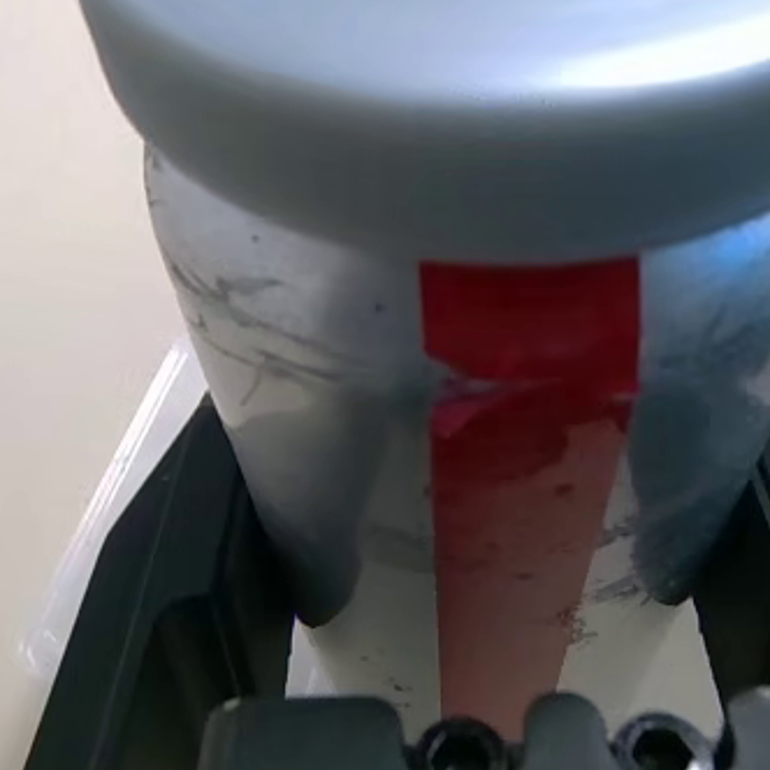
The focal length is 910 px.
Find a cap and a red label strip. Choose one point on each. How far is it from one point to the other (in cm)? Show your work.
Cap: at (430, 17), depth ≈ 5.2 cm
Red label strip: at (529, 425), depth ≈ 6.6 cm
Gap across the image ≈ 2.6 cm
Depth gap = 6.6 - 5.2 = 1.4 cm
Distance = √(gap across the image² + depth gap²) = √(2.6² + 1.4²) = 3.0 cm
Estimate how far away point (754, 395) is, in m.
0.072
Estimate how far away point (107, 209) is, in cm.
34.2
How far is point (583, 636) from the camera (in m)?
0.090
